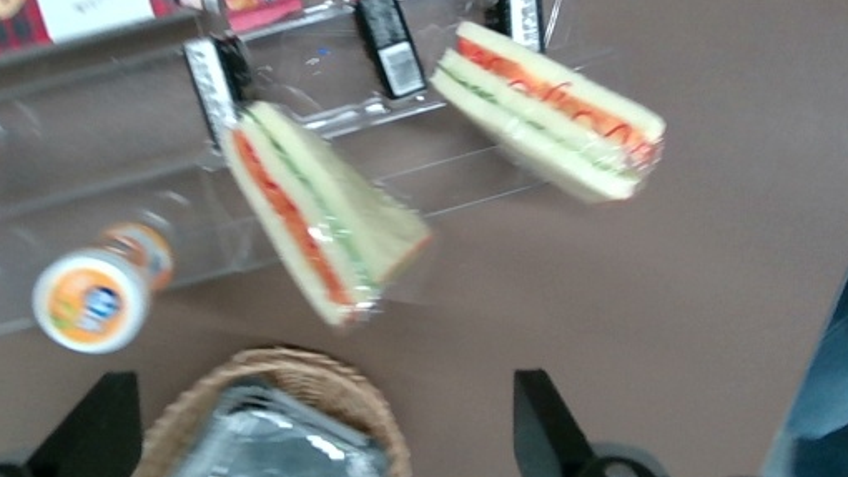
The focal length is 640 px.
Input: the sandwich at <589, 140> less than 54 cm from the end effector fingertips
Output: yes
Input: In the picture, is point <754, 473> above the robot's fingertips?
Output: no
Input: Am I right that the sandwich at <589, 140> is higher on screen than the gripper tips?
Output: yes
